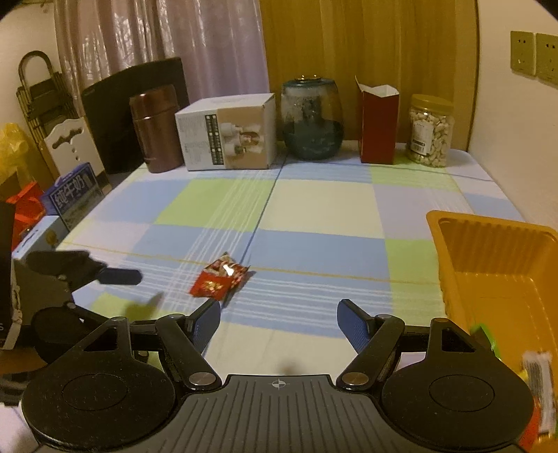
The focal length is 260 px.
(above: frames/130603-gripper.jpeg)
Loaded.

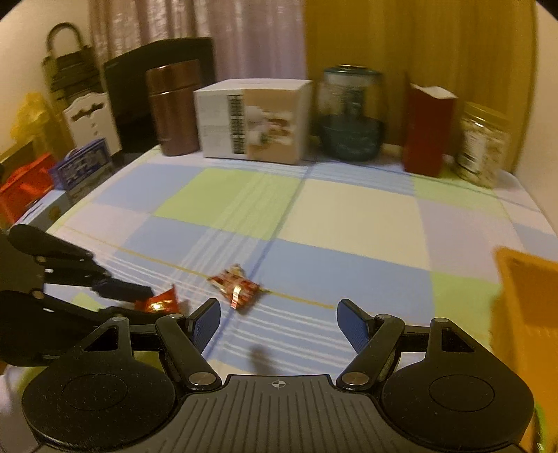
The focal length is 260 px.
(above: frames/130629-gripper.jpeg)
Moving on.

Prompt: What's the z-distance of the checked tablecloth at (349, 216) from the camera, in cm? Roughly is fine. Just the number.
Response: 31

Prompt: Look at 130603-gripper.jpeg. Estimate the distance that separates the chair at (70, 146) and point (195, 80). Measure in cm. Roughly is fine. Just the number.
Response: 83

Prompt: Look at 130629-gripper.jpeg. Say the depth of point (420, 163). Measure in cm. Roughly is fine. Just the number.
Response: 38

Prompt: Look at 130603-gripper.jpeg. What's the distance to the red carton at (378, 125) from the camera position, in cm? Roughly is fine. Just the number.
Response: 43

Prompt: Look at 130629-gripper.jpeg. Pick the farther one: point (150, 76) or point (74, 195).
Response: point (74, 195)

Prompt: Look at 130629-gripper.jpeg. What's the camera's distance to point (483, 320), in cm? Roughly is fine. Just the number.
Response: 18

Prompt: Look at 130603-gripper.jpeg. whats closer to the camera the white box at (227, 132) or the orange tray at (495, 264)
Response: orange tray

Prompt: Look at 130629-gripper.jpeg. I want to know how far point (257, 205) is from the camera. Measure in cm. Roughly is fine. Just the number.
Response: 34

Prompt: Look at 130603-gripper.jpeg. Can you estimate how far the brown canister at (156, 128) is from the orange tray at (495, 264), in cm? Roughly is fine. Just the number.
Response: 66

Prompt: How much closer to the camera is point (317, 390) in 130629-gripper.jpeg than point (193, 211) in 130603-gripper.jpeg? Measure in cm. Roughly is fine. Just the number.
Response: 36

